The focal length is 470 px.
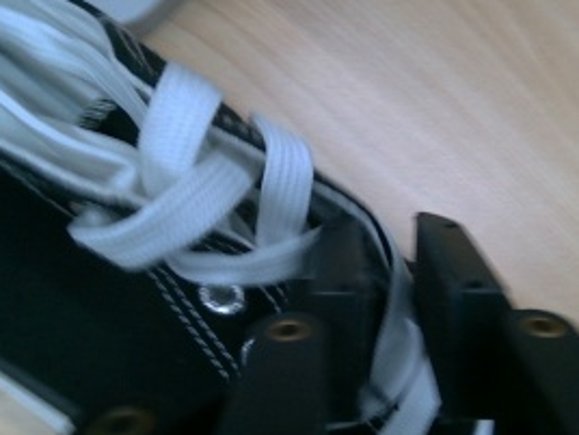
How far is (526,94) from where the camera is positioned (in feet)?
0.642

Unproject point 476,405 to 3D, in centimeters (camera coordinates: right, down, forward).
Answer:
(3.1, 3.2, 7.5)

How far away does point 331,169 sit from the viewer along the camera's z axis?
0.178m

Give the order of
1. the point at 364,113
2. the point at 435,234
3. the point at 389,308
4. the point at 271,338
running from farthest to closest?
the point at 364,113 → the point at 389,308 → the point at 435,234 → the point at 271,338

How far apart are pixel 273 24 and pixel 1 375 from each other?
5.74 inches

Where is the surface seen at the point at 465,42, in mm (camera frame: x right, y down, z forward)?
(76, -76, 195)

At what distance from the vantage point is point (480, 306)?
0.073 m

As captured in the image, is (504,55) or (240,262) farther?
(504,55)

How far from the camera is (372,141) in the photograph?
0.182 m

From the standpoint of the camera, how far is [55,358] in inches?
5.28

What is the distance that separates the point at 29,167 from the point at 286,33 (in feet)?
0.343

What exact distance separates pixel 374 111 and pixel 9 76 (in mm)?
119

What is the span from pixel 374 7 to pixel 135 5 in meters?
0.092

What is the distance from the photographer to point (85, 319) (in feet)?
0.445

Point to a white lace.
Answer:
[398, 338]

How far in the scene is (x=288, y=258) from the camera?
123mm

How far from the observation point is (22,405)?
14.6 centimetres

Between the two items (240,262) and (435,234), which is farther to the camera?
(240,262)
